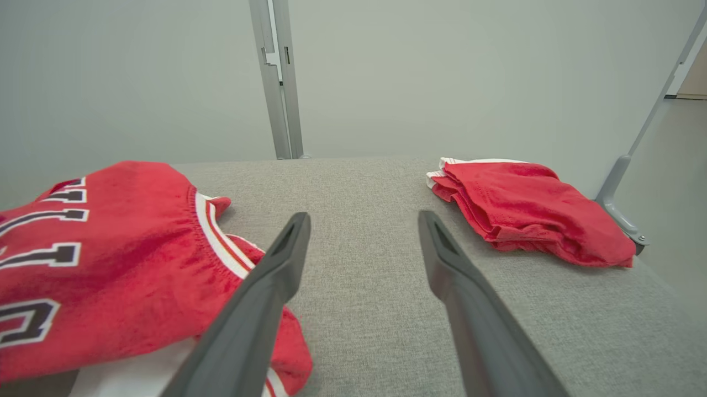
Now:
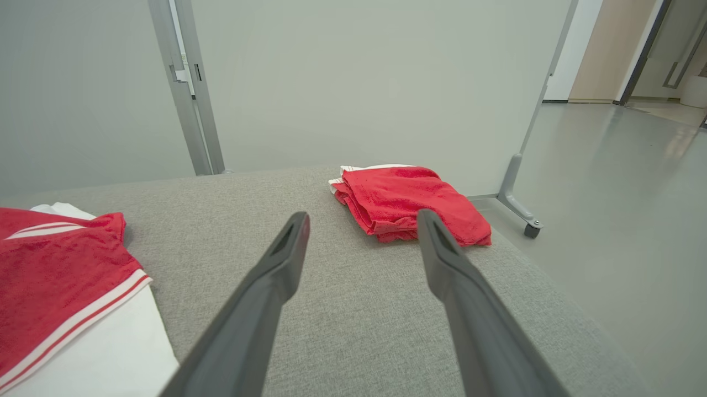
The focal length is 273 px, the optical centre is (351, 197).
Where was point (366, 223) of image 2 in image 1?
[483, 226]
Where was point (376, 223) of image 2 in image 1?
[501, 228]
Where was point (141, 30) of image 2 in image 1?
[238, 13]
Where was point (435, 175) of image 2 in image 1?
[553, 175]
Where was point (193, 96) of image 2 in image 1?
[281, 82]
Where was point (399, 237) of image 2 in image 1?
[521, 247]
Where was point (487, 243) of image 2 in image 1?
[627, 265]
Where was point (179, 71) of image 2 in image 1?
[269, 54]
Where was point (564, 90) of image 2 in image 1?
[678, 83]
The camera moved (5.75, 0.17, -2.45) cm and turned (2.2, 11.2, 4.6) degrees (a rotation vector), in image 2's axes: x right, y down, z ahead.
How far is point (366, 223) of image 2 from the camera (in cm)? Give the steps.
Same point in image 1: (483, 226)
Lens distortion: small
Corrected for the turn = (483, 226) rotated by (-2.2, -11.2, -4.6) degrees = (425, 226)
Disparity in x = 425 − 366 = 59 px
Pixels from centre = 425 − 351 = 74 px
Depth = (focal length × move right − pixels from centre × move ahead) / disparity = (273 × 5.75 − 74 × (-2.45)) / 59 = (1569.75 − (-181.3)) / 59 = 1751.05 / 59 = 29.7 cm
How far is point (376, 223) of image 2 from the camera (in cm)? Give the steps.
Same point in image 1: (501, 228)
Lens distortion: small
Corrected for the turn = (501, 228) rotated by (-2.2, -11.2, -4.6) degrees = (440, 227)
Disparity in x = 440 − 376 = 64 px
Pixels from centre = 440 − 351 = 89 px
Depth = (focal length × move right − pixels from centre × move ahead) / disparity = (273 × 5.75 − 89 × (-2.45)) / 64 = (1569.75 − (-218.05)) / 64 = 1787.8 / 64 = 27.9 cm
